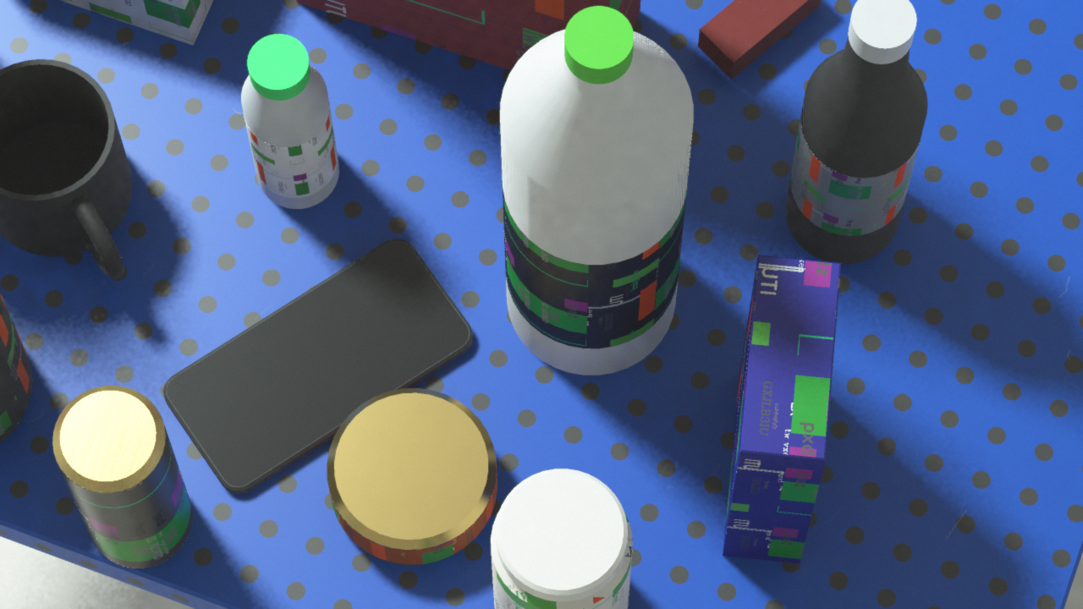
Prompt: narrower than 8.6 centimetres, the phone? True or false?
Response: true

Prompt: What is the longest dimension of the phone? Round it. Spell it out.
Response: fifteen centimetres

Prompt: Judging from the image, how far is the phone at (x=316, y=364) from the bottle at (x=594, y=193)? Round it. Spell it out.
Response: twenty-seven centimetres

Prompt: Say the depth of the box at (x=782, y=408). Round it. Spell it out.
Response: one hundred fifty-two centimetres

